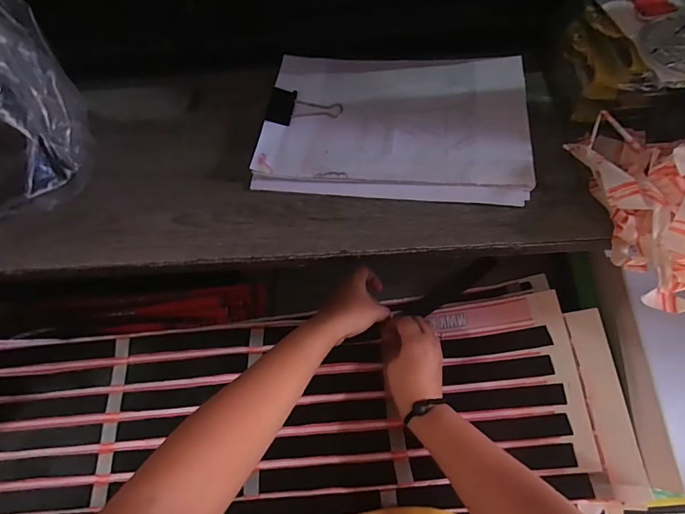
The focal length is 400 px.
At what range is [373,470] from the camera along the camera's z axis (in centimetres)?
59.5

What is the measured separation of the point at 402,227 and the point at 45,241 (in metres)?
0.274

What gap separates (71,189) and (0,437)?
432mm

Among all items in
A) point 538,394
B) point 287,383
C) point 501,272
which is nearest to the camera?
point 287,383

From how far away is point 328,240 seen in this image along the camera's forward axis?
0.985 feet

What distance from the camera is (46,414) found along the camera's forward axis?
0.579 metres

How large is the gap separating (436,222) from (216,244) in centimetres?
16.5

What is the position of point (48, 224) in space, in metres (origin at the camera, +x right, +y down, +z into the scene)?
(-0.229, -0.026, 0.342)

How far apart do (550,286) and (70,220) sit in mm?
538

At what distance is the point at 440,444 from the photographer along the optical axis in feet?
1.360

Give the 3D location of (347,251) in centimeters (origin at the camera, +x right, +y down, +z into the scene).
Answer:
(0.5, -0.4, 29.4)

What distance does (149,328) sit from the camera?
0.585m

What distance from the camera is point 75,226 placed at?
1.115 feet

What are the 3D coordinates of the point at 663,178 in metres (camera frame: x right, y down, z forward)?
(0.223, -0.055, 0.260)

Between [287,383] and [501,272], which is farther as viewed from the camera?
[501,272]

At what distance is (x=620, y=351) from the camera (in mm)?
460

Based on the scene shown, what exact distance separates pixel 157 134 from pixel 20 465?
47.2 centimetres

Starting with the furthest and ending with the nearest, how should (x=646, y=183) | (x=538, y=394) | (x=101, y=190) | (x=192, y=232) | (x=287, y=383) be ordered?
1. (x=538, y=394)
2. (x=287, y=383)
3. (x=101, y=190)
4. (x=192, y=232)
5. (x=646, y=183)

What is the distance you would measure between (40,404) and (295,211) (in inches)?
19.98

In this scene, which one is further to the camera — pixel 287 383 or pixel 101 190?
pixel 287 383

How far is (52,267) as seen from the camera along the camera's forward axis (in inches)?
12.57

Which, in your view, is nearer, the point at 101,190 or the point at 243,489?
the point at 101,190

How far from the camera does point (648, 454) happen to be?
16.14 inches
